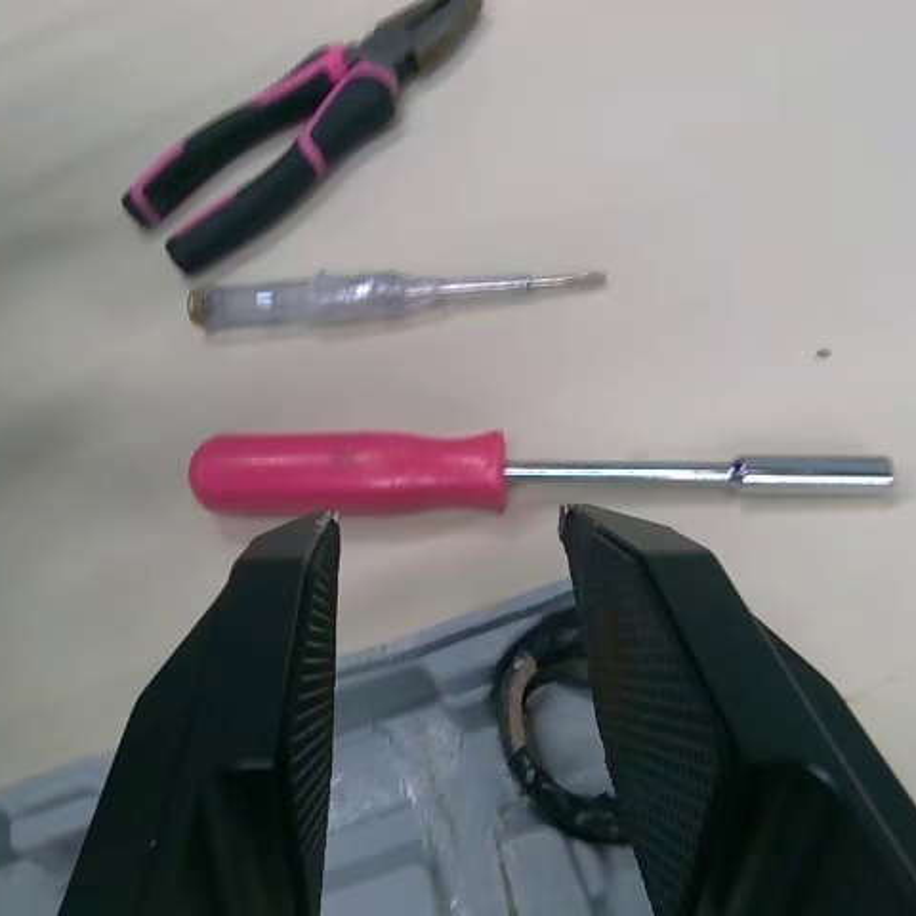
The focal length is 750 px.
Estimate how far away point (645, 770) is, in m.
0.074
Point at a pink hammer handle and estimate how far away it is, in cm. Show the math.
Pixel: (300, 472)
Endpoints: (189, 474), (502, 471)
Size in the image = √((502 - 189)² + (474 - 471)²) = 313 px
Actual size ≈ 8.8 cm
Depth = focal length × actual size / size in the image = 750 × 8.8 / 313 = 21.1 cm
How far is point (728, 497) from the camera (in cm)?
19.3
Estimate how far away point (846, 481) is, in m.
0.183
